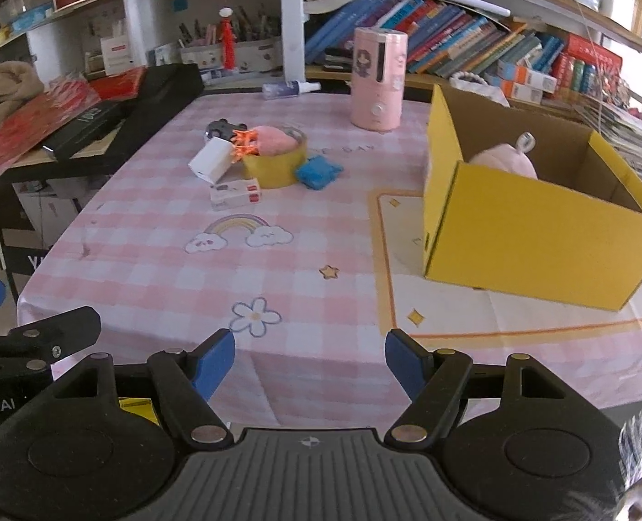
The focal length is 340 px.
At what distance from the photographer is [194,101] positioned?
63.9 cm

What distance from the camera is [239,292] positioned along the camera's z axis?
279 millimetres

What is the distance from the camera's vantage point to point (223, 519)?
3.7cm

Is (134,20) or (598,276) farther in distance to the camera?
(134,20)

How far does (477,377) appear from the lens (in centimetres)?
7.7

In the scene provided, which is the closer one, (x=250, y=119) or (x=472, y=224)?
(x=472, y=224)

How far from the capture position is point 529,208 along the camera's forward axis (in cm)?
21.6

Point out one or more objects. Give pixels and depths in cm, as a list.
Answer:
- yellow box (544, 229): 22.4 cm
- cream mat (480, 316): 26.5 cm

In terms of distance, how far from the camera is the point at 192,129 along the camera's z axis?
524 millimetres

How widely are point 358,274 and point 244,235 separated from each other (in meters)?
0.12

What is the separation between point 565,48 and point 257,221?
87.2cm

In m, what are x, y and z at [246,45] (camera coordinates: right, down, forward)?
(-0.180, -0.536, 0.717)

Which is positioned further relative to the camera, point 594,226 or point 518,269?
point 518,269

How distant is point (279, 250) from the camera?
1.037 feet

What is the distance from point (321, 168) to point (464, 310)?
22.4 centimetres

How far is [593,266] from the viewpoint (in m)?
0.23

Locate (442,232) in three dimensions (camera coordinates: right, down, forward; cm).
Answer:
(9.4, -2.2, 25.4)

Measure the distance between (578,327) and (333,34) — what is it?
71.3 cm
